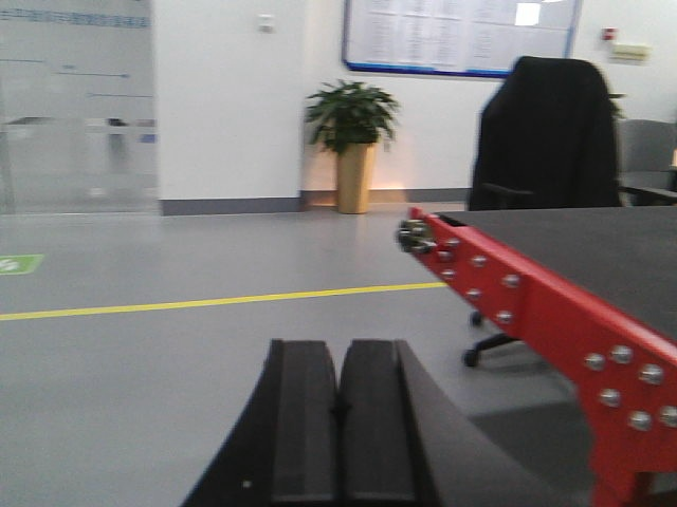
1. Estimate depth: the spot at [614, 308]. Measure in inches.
Close to 23.8 inches.
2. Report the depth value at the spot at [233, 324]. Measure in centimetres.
Maybe 215.7 centimetres.
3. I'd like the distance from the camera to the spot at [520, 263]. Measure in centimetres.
Approximately 74.8 centimetres.
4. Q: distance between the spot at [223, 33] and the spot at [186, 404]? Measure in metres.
2.709 metres or so.
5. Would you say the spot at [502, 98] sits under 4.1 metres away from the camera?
yep
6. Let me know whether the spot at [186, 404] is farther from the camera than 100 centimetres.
yep
